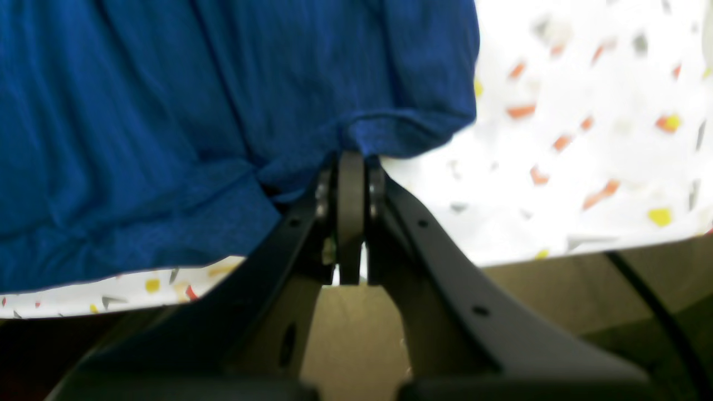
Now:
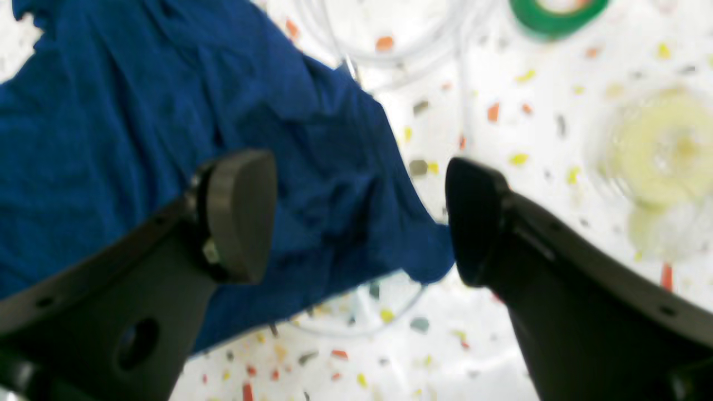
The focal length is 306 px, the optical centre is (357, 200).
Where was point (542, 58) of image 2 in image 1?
out of view
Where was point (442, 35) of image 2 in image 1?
out of view
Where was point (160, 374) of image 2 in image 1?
on the gripper
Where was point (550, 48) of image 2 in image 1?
out of view
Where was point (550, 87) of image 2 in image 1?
out of view
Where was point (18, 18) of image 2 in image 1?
out of view
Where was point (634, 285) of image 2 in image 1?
on the gripper
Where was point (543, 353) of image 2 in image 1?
on the gripper
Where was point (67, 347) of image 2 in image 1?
on the gripper
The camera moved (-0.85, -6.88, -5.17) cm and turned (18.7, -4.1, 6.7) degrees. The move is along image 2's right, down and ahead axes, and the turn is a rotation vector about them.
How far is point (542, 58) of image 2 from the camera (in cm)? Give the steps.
Same point in image 1: out of view, so can't triangulate
Depth by eye ≈ 17.8 cm
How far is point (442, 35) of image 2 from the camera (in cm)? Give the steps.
Same point in image 1: out of view, so can't triangulate
Depth by eye ≈ 18.4 cm
